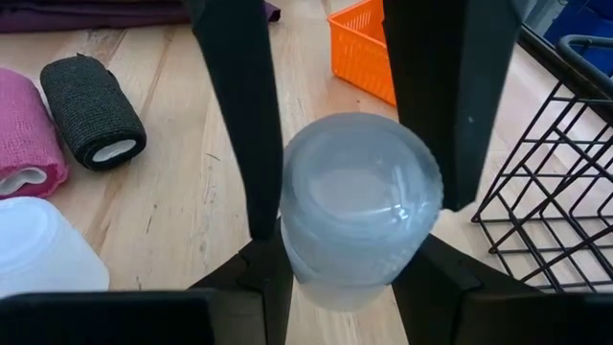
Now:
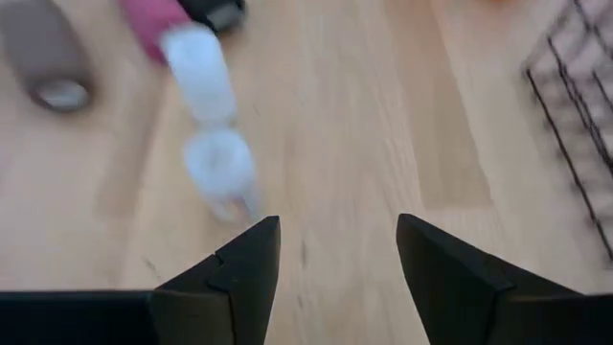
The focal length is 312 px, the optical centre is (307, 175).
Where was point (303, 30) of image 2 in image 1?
[220, 172]
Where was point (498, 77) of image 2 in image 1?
[449, 231]
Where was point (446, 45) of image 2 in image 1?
hidden
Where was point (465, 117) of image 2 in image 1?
hidden
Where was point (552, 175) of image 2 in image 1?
out of view
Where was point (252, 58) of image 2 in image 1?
[147, 212]
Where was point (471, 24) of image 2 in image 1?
hidden
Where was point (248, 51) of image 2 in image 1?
[143, 201]
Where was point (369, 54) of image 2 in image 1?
hidden
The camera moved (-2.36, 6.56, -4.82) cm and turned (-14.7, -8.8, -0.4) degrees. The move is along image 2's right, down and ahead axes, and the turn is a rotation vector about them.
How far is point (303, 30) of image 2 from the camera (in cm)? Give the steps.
Same point in image 1: (220, 172)
Lens distortion: small
With the camera's turn undone = (220, 172) rotated by (14.7, 8.8, 0.4) degrees = (268, 91)
Parallax in y = 91 − 30 = 61 px
Pixels from centre = 91 − 175 = -84 px
Depth = (focal length × move down − pixels from centre × move ahead) ÷ parallax = (312 × 6.56 − (-84) × (-4.82)) ÷ 61 = (2046.72 − 404.88) ÷ 61 = 1641.84 ÷ 61 = 26.9 cm
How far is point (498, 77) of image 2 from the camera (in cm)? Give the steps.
Same point in image 1: (449, 231)
Lens distortion: small
With the camera's turn undone = (449, 231) rotated by (14.7, 8.8, 0.4) degrees = (509, 153)
Parallax in y = 153 − 77 = 76 px
Pixels from centre = 153 − 175 = -22 px
Depth = (focal length × move down − pixels from centre × move ahead) ÷ parallax = (312 × 6.56 − (-22) × (-4.82)) ÷ 76 = (2046.72 − 106.04) ÷ 76 = 1940.68 ÷ 76 = 25.5 cm
